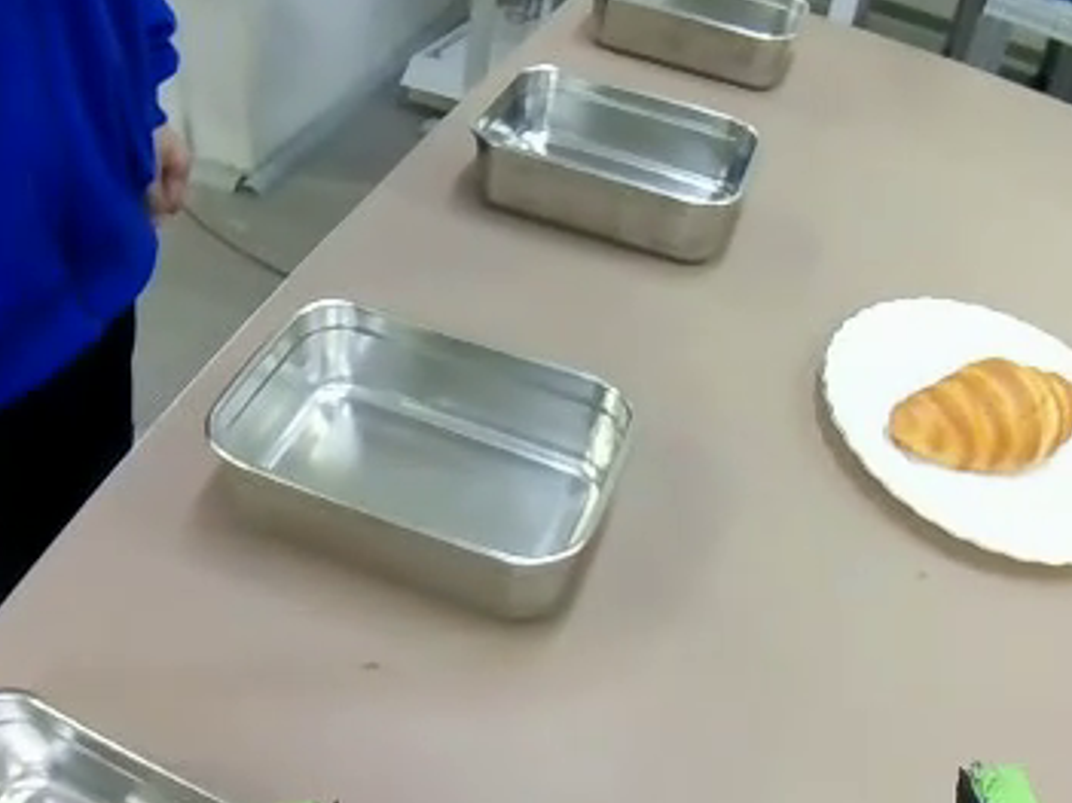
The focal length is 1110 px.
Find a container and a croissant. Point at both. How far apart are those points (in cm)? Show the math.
Container: at (438, 462), depth ~ 56.4 cm
Croissant: at (997, 416), depth ~ 59.9 cm
Difference in the image plane ~ 31.2 cm
Depth difference = 59.9 - 56.4 = 3.5 cm
Total distance = sqrt(difference in the image plane**2 + depth difference**2) = sqrt(31.2**2 + 3.5**2) = 31.4 cm
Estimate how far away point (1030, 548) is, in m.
0.562
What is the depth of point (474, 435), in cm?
57.7
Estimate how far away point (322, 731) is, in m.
0.452
